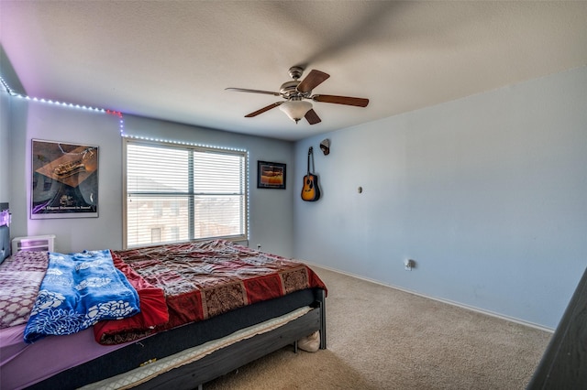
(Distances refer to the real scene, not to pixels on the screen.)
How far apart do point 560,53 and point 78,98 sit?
4.61 metres

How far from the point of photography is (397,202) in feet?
12.5

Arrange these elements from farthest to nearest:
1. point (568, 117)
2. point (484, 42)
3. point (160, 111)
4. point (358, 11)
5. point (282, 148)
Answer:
point (282, 148) > point (160, 111) > point (568, 117) > point (484, 42) > point (358, 11)

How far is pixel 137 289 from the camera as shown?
5.49 ft

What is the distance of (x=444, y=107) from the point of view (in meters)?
3.33

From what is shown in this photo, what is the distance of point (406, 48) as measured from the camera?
2.11 m

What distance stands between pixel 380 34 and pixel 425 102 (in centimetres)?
167

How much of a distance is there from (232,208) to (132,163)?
1.65 metres

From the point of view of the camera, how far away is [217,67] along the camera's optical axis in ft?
7.80

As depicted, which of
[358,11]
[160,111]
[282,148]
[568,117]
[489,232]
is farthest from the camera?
[282,148]

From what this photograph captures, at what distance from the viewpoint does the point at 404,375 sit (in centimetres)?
196

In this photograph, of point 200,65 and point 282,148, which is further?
point 282,148

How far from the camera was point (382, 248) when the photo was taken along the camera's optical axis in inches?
157

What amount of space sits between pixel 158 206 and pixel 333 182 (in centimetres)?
277

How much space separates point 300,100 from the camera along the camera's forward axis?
2.42m

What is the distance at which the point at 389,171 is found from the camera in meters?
3.93

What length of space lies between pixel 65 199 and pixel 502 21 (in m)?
4.45

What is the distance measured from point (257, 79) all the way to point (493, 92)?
2494mm

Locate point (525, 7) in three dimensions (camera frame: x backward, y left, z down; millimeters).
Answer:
(-1668, -1400, -1133)

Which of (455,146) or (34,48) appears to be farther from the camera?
(455,146)

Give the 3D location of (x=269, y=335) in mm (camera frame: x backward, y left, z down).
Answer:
(-2010, 177, 1025)

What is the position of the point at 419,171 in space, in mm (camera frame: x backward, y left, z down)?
(-3590, -1640, -304)

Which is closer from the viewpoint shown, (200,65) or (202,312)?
(202,312)
